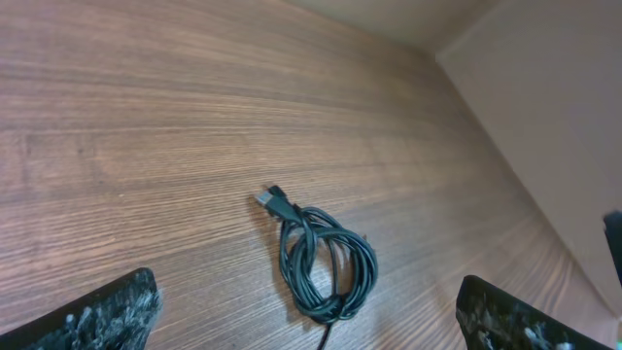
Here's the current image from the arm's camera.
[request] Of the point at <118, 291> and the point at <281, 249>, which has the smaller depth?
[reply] The nearer one is the point at <118, 291>.
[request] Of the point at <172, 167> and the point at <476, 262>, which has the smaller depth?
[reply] The nearer one is the point at <172, 167>.
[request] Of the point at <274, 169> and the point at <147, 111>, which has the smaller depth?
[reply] The nearer one is the point at <147, 111>.
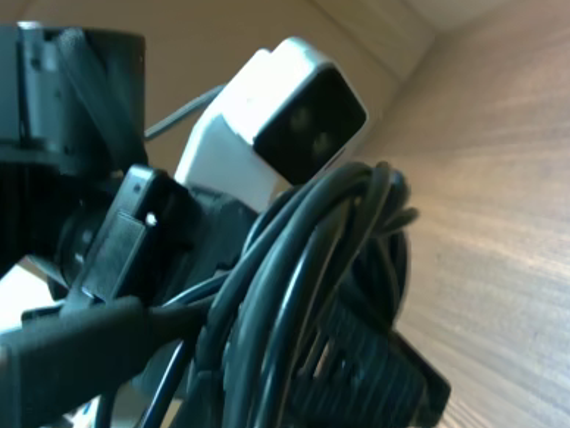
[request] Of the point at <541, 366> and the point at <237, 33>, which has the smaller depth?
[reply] The nearer one is the point at <541, 366>.
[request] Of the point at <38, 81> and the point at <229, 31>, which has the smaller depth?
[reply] The nearer one is the point at <38, 81>.
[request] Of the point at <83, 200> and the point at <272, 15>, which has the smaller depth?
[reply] The nearer one is the point at <83, 200>.
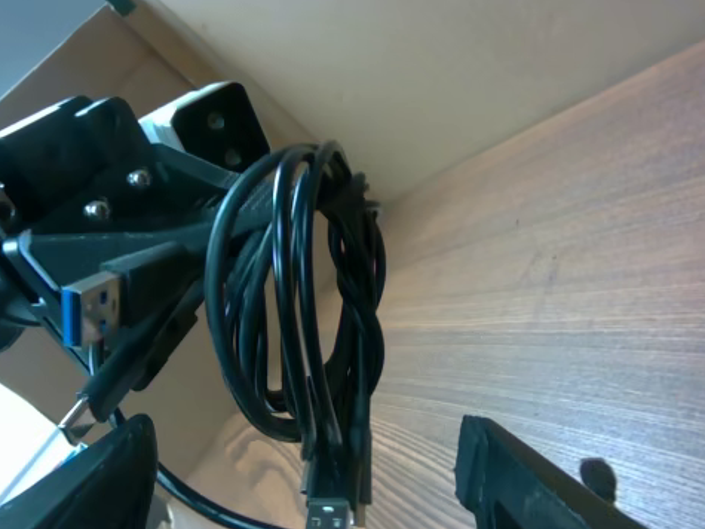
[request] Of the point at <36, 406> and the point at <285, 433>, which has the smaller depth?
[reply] The nearer one is the point at <285, 433>.
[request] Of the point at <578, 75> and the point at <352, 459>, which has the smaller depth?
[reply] The nearer one is the point at <352, 459>.
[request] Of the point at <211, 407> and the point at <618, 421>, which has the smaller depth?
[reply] The nearer one is the point at <618, 421>.
